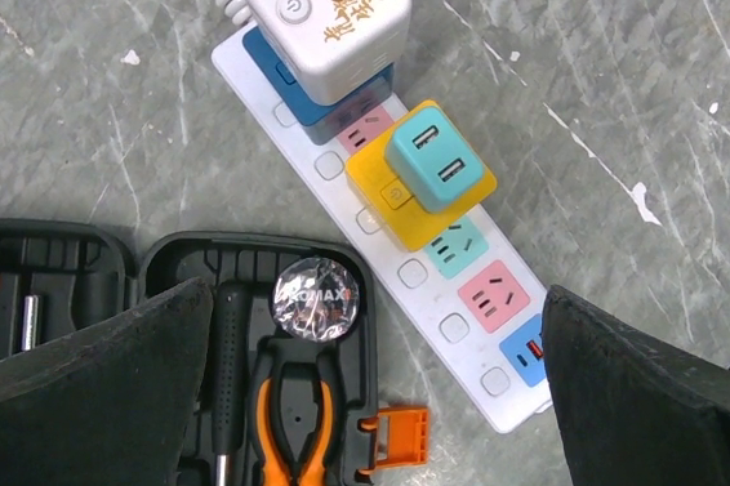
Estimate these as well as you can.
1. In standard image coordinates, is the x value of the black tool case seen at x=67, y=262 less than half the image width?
yes
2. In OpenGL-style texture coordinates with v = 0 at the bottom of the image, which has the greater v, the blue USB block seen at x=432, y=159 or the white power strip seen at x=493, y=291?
the blue USB block
